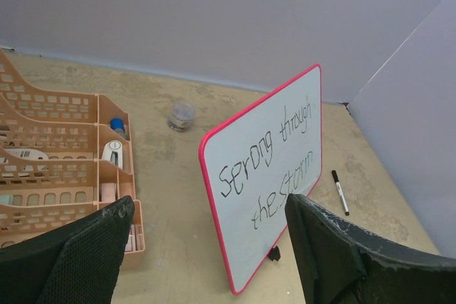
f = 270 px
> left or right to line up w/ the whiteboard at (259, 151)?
That's right.
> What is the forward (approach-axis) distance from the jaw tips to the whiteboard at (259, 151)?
That'd be 8.5 inches.
